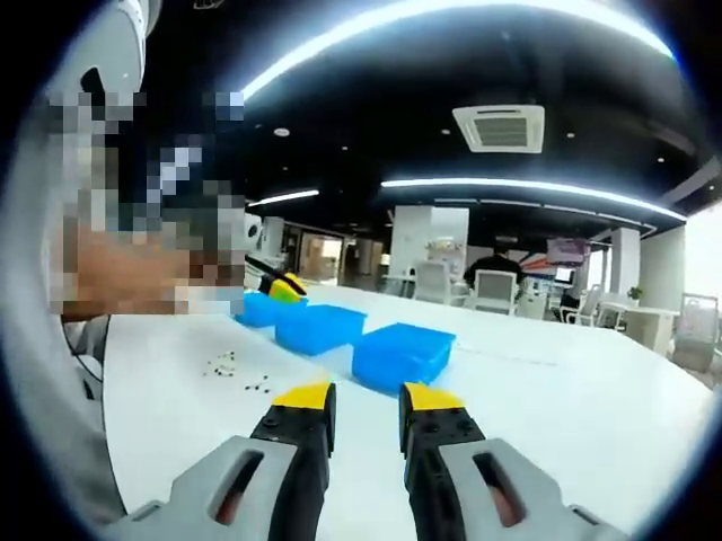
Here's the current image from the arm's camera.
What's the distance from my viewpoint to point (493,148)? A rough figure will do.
2.26 m
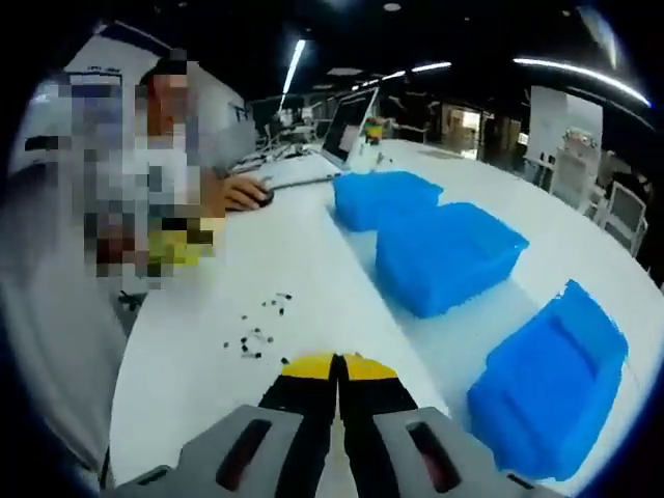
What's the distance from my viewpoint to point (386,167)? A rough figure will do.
0.58 m
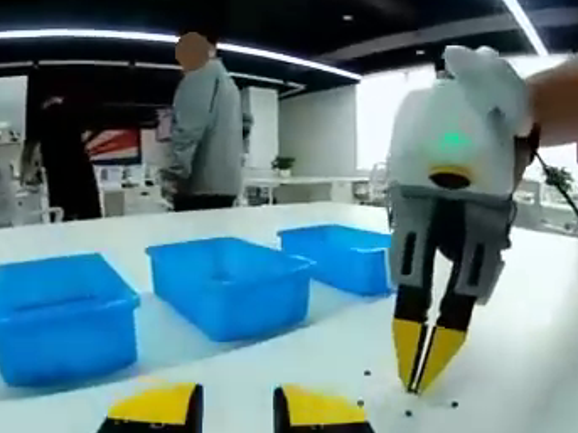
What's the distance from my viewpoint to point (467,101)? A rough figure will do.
0.16 m
